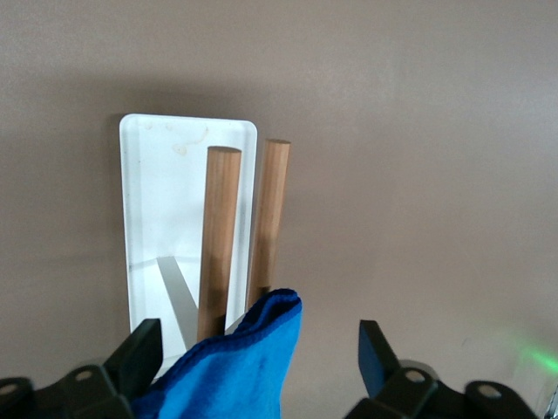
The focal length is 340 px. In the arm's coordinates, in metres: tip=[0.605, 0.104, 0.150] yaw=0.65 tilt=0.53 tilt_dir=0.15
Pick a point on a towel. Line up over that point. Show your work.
Towel: pixel (229, 375)
Spot straight below the gripper: (260, 341)
Gap right in the picture ~ -0.021 m
Gap up in the picture ~ -0.001 m
Picture right, in the arm's axes = (cos(yaw), sin(yaw)) = (cos(0.65), sin(0.65)) = (0.796, 0.605)
Picture up, in the arm's axes = (-sin(yaw), cos(yaw)) = (-0.605, 0.796)
Move = gap right * picture right + gap up * picture up = -0.021 * (0.796, 0.605) + (-0.001) * (-0.605, 0.796) = (-0.016, -0.014) m
Target = tip + move = (0.605, 0.104) + (-0.016, -0.014) = (0.589, 0.090) m
Distance to move = sqrt((-0.016)**2 + (-0.014)**2) = 0.021 m
Already lined up (within 0.02 m)? 0.021 >= 0.02, so no
